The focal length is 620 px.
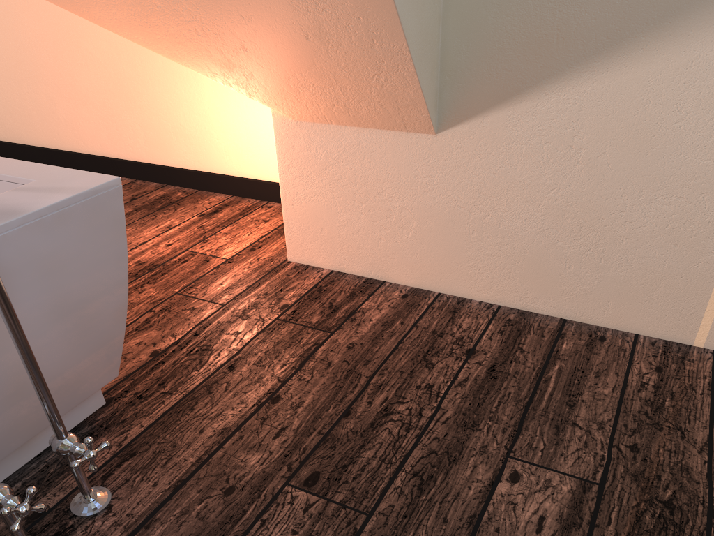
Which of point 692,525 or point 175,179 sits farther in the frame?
point 175,179

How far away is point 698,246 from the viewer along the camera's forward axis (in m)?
1.67

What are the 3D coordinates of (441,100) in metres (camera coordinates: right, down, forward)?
(0.25, -0.56, 1.80)

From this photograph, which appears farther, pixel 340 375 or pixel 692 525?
pixel 340 375

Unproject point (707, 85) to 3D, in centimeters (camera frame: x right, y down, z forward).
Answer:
(84, -50, 148)

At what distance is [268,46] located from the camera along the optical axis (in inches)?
68.4

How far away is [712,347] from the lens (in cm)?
181

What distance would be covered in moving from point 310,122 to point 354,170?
0.70 ft

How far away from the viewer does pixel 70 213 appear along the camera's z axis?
46.4 inches

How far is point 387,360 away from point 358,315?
0.27 metres

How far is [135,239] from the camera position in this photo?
262 centimetres

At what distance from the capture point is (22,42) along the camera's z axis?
3.23 meters

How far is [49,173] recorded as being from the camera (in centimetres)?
129

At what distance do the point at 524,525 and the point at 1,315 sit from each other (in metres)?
1.12

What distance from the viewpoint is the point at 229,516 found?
1.35 m

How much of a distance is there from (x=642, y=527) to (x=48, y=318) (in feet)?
4.26

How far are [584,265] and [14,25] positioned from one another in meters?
3.07

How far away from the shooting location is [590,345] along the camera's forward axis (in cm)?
185

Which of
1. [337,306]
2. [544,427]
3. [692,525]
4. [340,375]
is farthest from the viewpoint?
[337,306]

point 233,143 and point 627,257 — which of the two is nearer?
point 627,257

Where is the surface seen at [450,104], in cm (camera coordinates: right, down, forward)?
(27, -55, 179)

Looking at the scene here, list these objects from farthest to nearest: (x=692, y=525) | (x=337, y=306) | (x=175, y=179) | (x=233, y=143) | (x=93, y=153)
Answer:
1. (x=93, y=153)
2. (x=175, y=179)
3. (x=233, y=143)
4. (x=337, y=306)
5. (x=692, y=525)

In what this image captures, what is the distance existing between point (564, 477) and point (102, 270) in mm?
1128
